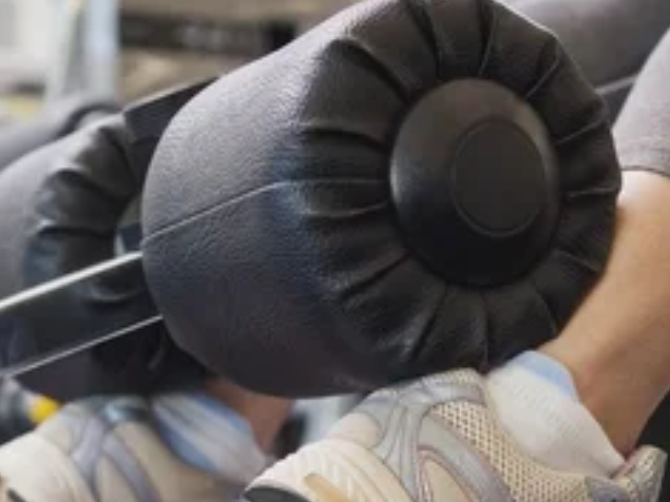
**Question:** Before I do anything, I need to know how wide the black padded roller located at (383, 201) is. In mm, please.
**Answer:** Approximately 147mm

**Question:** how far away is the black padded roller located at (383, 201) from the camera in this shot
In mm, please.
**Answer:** Approximately 969mm

